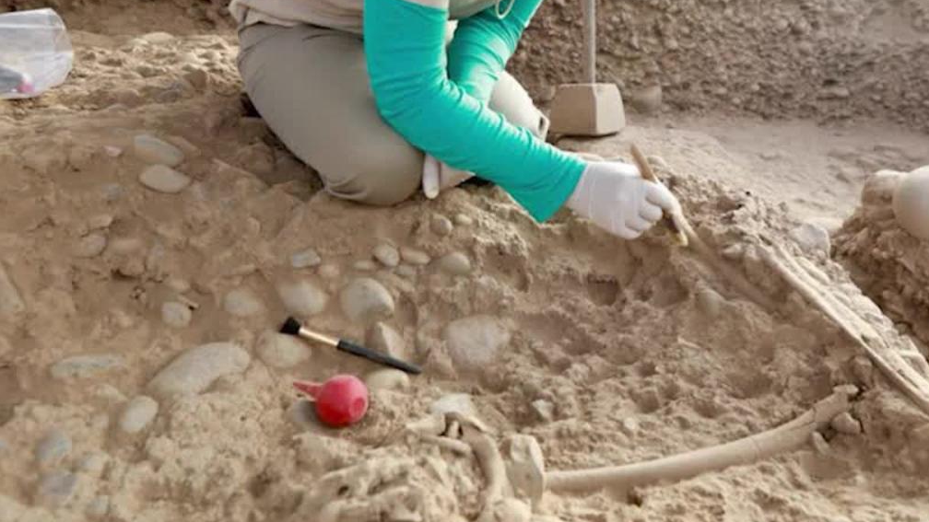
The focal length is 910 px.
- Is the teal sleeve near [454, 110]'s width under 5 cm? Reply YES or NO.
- NO
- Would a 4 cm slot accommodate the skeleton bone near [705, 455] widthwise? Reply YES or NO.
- YES
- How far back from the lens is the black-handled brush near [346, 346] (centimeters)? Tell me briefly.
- Roughly 101.9 cm.
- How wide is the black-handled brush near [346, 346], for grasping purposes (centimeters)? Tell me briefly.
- Best guess: 1.3 cm.
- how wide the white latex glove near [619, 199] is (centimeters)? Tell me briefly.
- Maybe 8.7 cm.
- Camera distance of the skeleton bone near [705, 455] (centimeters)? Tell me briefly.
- 90.5 cm or so.
